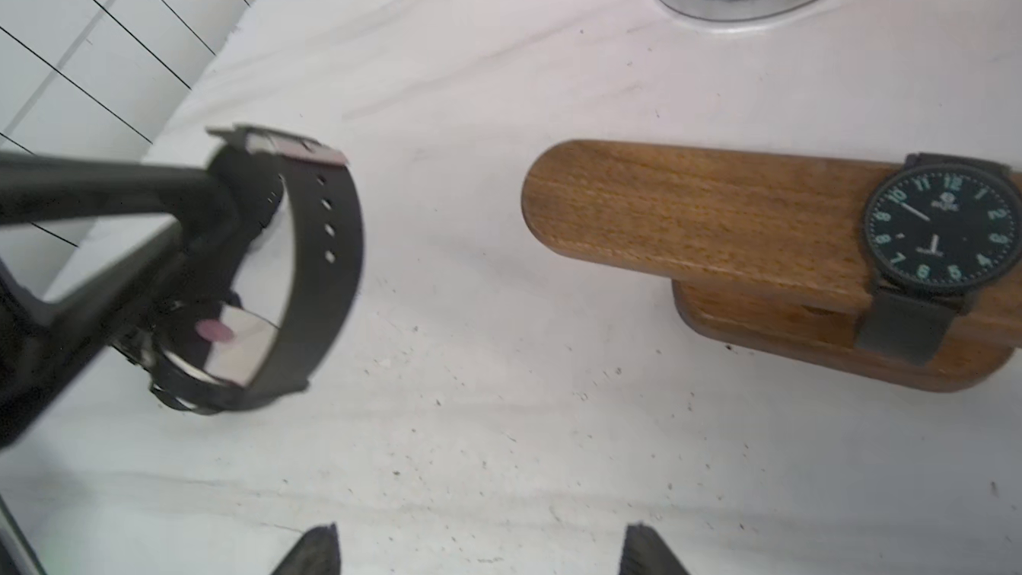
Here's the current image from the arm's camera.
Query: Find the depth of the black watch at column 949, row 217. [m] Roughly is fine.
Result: Maybe 0.16 m.
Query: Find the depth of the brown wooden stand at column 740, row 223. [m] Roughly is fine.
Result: Maybe 0.19 m.
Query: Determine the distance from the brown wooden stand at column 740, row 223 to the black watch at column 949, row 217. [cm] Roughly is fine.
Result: Straight line: 6 cm.
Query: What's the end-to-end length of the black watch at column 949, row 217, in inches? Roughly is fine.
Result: My estimate is 2 in.
